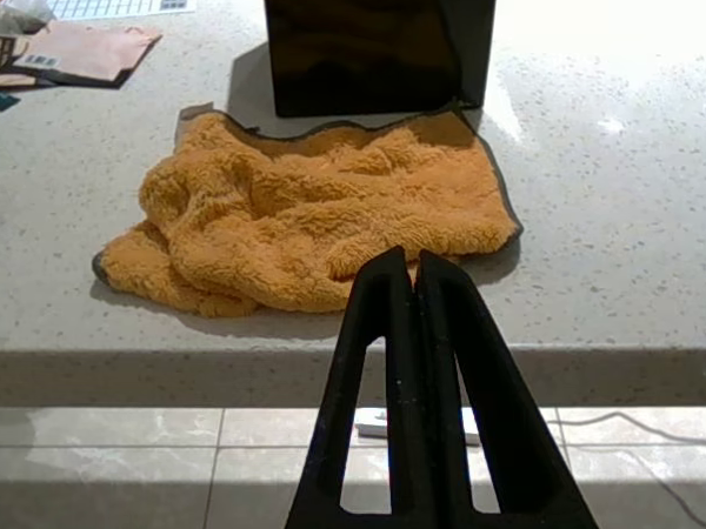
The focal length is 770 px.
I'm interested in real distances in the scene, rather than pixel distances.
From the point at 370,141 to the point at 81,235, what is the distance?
185 mm

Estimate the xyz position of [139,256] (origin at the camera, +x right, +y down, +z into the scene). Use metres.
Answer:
(-0.111, -0.003, 0.396)

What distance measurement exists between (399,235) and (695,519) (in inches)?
47.00

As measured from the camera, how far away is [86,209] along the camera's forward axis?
1.490 ft

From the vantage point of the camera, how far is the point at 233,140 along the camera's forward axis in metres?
0.466

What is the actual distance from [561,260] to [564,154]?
103 mm

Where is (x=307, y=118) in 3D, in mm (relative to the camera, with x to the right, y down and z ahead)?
(-31, -99, 532)

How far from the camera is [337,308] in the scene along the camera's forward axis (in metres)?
0.371

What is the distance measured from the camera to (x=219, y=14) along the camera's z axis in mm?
676

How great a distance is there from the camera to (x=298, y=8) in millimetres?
482

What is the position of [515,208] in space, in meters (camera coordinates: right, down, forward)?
(0.094, -0.031, 0.444)

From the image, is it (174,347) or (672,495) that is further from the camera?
(672,495)

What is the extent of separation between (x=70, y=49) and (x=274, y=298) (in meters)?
0.362

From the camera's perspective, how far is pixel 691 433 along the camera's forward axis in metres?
1.448

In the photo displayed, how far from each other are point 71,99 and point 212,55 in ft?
0.378

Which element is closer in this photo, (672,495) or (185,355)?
(185,355)

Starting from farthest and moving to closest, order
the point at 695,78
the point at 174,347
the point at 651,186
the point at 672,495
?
the point at 672,495, the point at 695,78, the point at 651,186, the point at 174,347

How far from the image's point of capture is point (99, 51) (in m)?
0.614

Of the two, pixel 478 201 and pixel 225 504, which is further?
pixel 225 504

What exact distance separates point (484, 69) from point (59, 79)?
1.037 ft

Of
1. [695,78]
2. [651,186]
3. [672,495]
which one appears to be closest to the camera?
[651,186]

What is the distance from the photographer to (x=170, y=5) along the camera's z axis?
0.694 metres

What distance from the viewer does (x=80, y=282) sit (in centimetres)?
40.5
